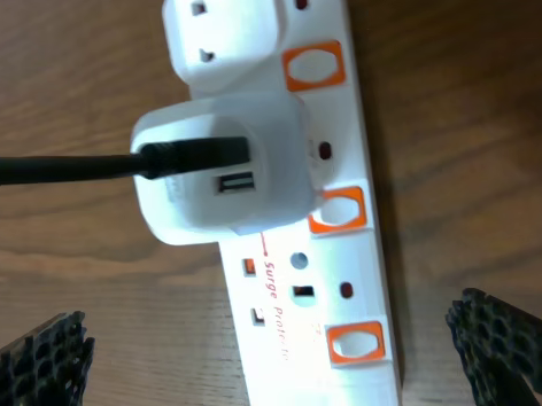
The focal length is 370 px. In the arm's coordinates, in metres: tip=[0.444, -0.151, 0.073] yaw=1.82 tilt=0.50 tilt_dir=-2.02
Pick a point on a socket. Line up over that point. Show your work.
Socket: pixel (281, 314)
Spot straight below the gripper: (311, 270)
Gap right in the image ~ -0.013 m
Gap up in the image ~ -0.022 m
Image right, in the arm's axes = (cos(yaw), sin(yaw)) = (cos(1.82), sin(1.82)) = (-0.247, 0.969)
Image up, in the arm's axes = (-sin(yaw), cos(yaw)) = (-0.969, -0.247)
Move = gap right * image right + gap up * image up = -0.013 * (-0.247, 0.969) + (-0.022) * (-0.969, -0.247) = (0.025, -0.007) m
Target = tip + move = (0.444, -0.151) + (0.025, -0.007) = (0.469, -0.158) m
Length of the move = sqrt(0.025**2 + (-0.007)**2) = 0.026 m
Lined up before the move (within 0.02 m)? 0.026 >= 0.02, so no
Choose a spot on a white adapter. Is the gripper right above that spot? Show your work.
White adapter: pixel (284, 165)
Spot straight below the gripper: (311, 270)
Gap right in the image ~ -0.001 m
Gap up in the image ~ 0.042 m
Image right, in the arm's axes = (cos(yaw), sin(yaw)) = (cos(1.82), sin(1.82)) = (-0.247, 0.969)
Image up, in the arm's axes = (-sin(yaw), cos(yaw)) = (-0.969, -0.247)
Move = gap right * image right + gap up * image up = -0.001 * (-0.247, 0.969) + 0.042 * (-0.969, -0.247) = (-0.040, -0.011) m
Target = tip + move = (0.444, -0.151) + (-0.040, -0.011) = (0.404, -0.162) m
Length of the move = sqrt((-0.040)**2 + (-0.011)**2) = 0.041 m
Lined up (within 0.02 m)? 0.041 >= 0.02, so no
